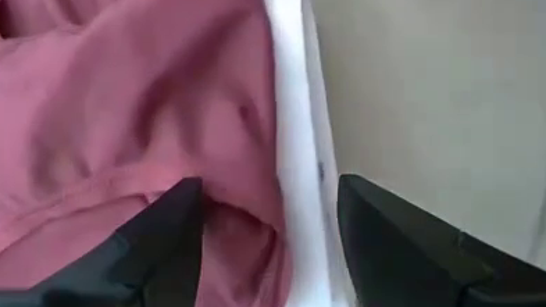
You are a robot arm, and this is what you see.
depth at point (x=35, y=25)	157 millimeters.
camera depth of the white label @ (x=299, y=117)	123 millimeters.
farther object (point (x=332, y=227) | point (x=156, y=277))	Point (x=332, y=227).
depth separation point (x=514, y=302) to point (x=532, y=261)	62 millimeters.
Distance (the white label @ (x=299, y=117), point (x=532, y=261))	67 millimeters.
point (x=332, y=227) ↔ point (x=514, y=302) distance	71 millimeters.
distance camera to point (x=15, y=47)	133 millimeters.
